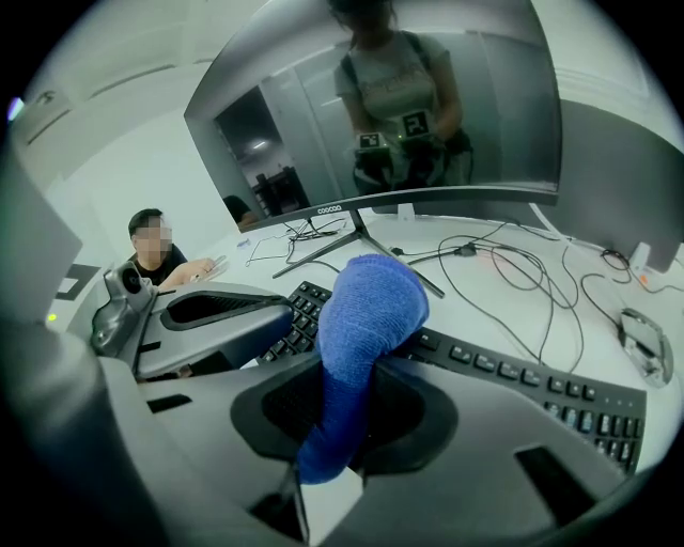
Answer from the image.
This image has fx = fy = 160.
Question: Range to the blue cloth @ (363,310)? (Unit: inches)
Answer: The blue cloth @ (363,310) sits about 3 inches away.

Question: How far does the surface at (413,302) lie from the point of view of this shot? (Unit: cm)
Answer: 9 centimetres.

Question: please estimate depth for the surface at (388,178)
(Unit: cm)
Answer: It's roughly 18 centimetres from the lens.

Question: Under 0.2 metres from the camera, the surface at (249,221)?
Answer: no

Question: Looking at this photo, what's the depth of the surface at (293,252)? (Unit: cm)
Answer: Roughly 43 centimetres from the viewpoint.

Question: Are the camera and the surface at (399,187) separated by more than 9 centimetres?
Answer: yes

